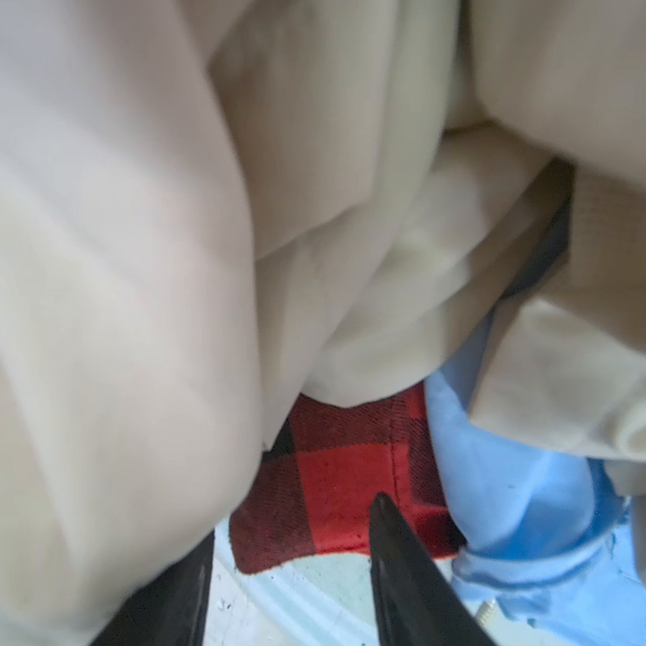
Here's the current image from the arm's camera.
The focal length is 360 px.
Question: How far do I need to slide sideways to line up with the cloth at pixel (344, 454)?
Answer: right 0.016 m

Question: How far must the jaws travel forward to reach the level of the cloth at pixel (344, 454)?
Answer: 0.020 m

